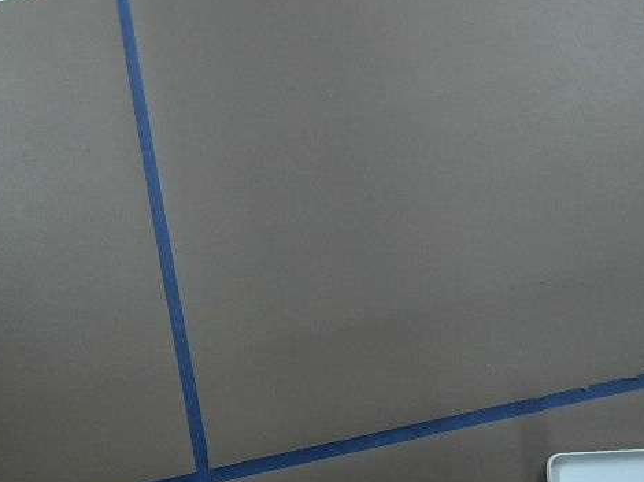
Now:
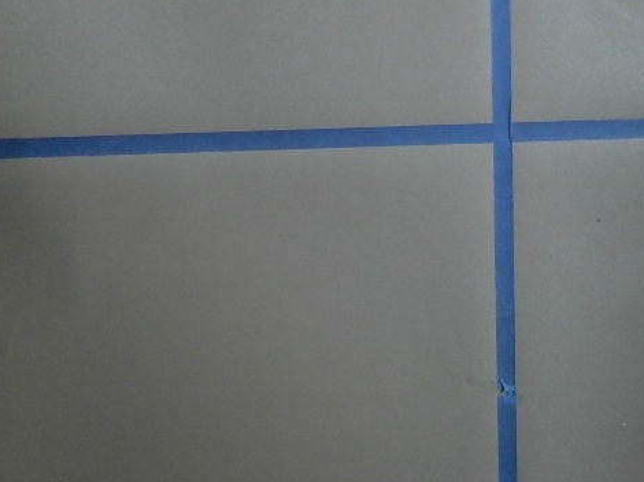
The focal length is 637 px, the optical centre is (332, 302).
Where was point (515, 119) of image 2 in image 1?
[213, 466]
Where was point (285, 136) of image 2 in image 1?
out of view
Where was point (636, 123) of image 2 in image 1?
[305, 450]
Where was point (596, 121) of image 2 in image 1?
[275, 454]
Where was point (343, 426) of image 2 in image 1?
out of view
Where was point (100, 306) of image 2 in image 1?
out of view
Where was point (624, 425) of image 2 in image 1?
out of view
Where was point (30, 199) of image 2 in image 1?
out of view
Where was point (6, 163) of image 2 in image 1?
out of view
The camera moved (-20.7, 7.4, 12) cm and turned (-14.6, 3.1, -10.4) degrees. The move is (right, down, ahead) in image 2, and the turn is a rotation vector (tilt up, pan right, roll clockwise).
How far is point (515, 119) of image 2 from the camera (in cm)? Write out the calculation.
Match in image 1: (213, 466)
Lens distortion: small
With the camera's turn undone = (213, 466) rotated by (14.6, -3.1, 10.4) degrees = (168, 275)
Parallax in x = 168 - 515 = -347 px
Pixels from centre = 168 - 332 = -164 px
Depth = (focal length × move right - pixels from centre × move ahead) / parallax = (637 × (-20.7) - (-164) × 12) / (-347) = (-13185.9 - (-1968)) / (-347) = -11217.9 / (-347) = 32.3 cm
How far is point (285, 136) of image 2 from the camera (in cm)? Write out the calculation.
Match in image 1: out of view, so can't triangulate
Depth ≈ 32.5 cm
